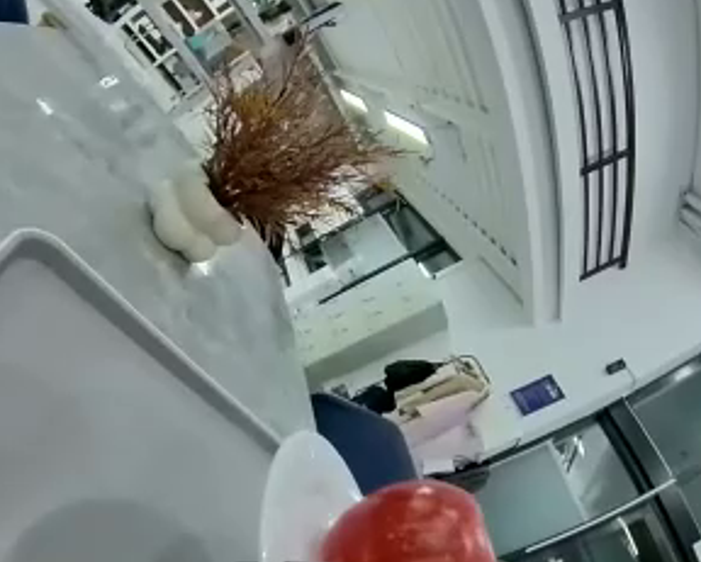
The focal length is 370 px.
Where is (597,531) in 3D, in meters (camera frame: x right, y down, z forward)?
(2.256, 1.934, 2.486)

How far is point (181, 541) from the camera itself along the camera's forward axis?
161mm

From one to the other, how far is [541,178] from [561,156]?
0.23 m

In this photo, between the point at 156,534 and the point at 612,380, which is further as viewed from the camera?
the point at 612,380

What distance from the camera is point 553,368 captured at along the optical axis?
346.6 cm

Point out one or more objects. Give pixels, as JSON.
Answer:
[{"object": "apple", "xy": [417, 543]}, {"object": "plate", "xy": [300, 495]}]

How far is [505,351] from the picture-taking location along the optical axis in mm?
3777

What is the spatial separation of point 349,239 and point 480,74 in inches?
129.10

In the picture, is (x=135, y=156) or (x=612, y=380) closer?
(x=135, y=156)

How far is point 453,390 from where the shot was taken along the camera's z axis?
310.8 centimetres

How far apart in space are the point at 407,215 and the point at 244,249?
5.72 meters

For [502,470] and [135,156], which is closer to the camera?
[135,156]

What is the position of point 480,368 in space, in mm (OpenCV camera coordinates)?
(1257, 781, 3444)

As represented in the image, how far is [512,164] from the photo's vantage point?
9.847 feet

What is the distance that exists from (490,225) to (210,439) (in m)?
4.41

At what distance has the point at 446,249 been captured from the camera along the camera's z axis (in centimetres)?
539.4

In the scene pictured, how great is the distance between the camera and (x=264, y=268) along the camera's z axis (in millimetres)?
771

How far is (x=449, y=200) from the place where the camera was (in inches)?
200.44
